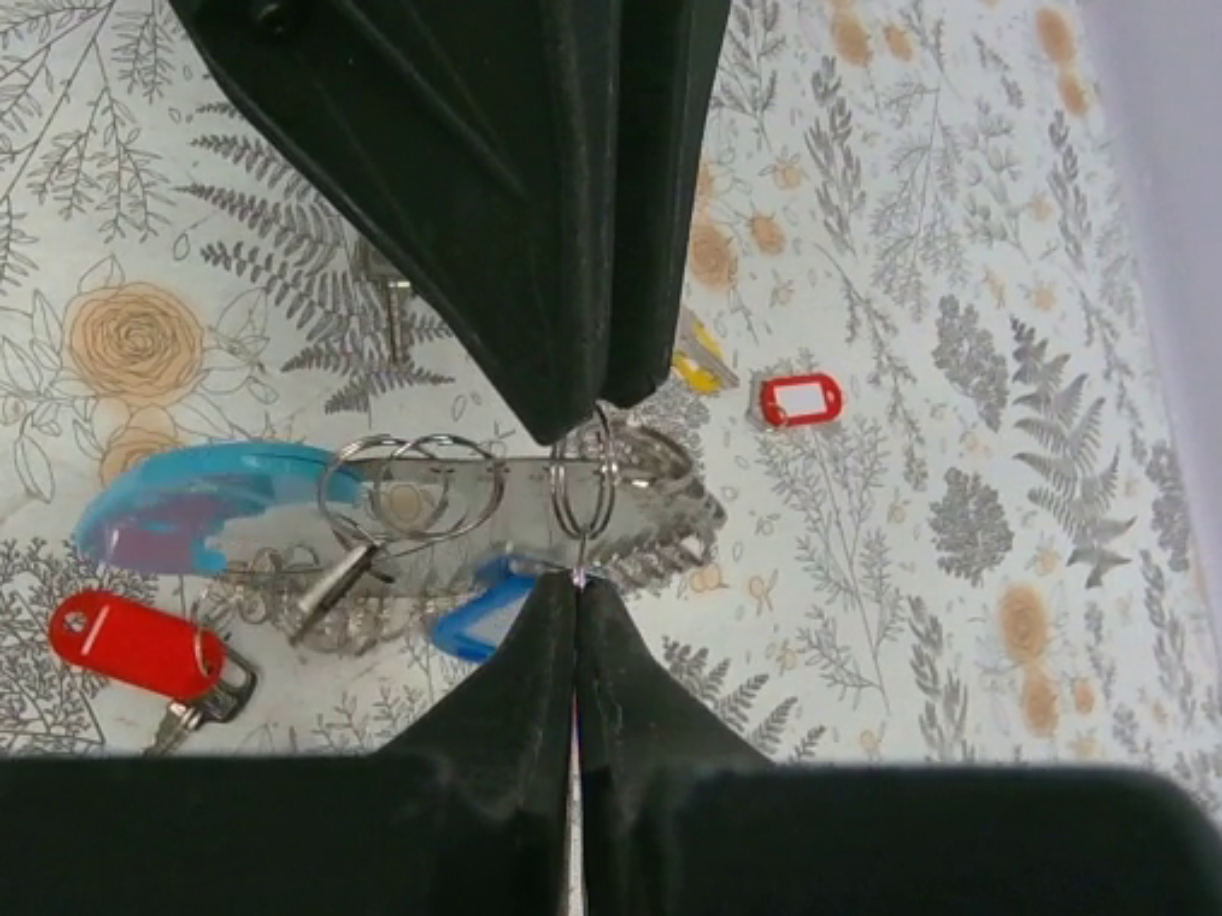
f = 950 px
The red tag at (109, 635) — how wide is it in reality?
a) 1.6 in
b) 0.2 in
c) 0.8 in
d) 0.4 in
c
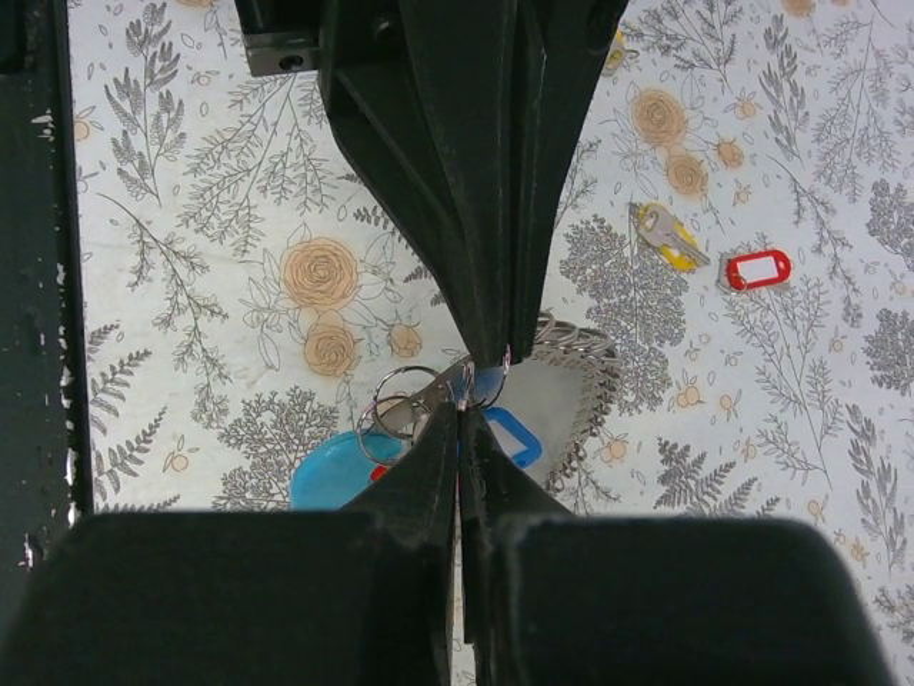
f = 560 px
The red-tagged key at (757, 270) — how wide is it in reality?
0.9 in
